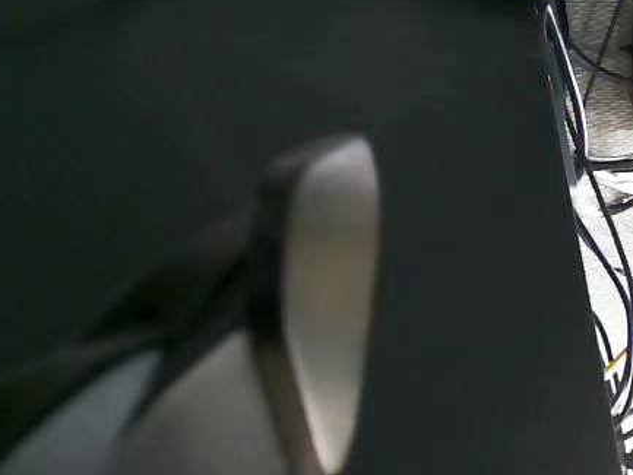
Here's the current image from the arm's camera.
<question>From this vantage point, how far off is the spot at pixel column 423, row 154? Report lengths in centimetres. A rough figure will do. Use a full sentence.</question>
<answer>The spot at pixel column 423, row 154 has a depth from the camera of 38cm.</answer>
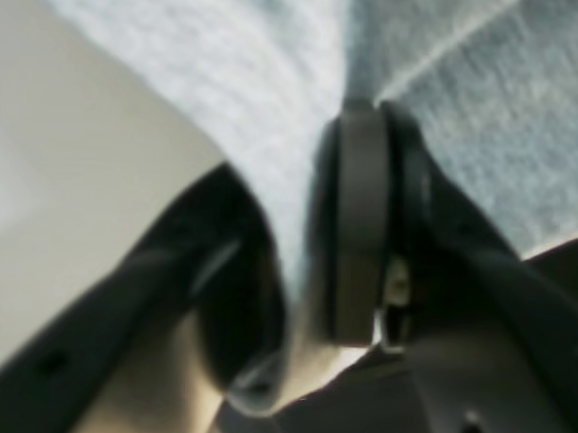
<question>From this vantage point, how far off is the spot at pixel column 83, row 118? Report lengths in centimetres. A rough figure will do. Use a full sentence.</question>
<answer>The spot at pixel column 83, row 118 has a depth from the camera of 13cm.</answer>
